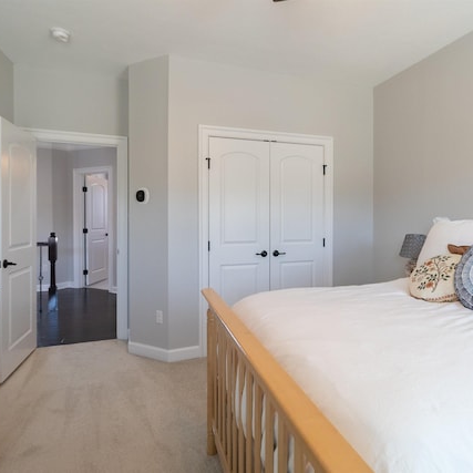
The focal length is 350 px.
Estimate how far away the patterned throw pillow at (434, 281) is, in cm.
174.1
